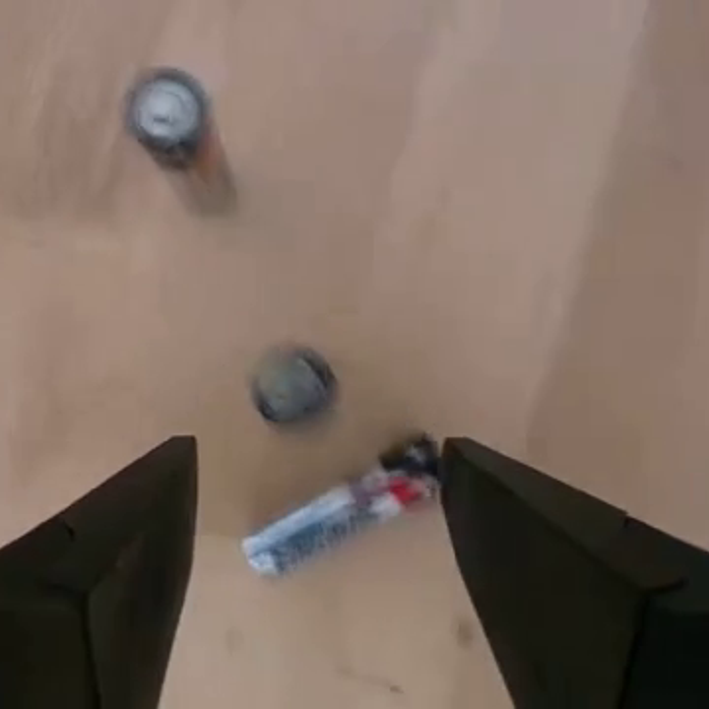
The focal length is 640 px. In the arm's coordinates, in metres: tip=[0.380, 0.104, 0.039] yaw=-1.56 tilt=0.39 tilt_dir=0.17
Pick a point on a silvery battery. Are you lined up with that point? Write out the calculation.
Silvery battery: at (337, 520)
Where the gripper would land: (323, 446)
Error right in the image ≈ 0.003 m
Error up in the image ≈ -0.016 m
Image right, in the arm's axes = (cos(yaw), sin(yaw)) = (cos(-1.56), sin(-1.56)) = (0.011, -1.000)
Image up, in the arm's axes = (-sin(yaw), cos(yaw)) = (1.000, 0.011)
Move = error right · image right + error up · image up = 0.003 · (0.011, -1.000) + (-0.016) · (1.000, 0.011) = (-0.016, -0.003) m
Goal = tip + move = (0.380, 0.104) + (-0.016, -0.003) = (0.364, 0.101) m
Distance to move = √((-0.016)² + (-0.003)²) = 0.016 m
Lined up (within 0.02 m)? 0.016 < 0.02, so yes
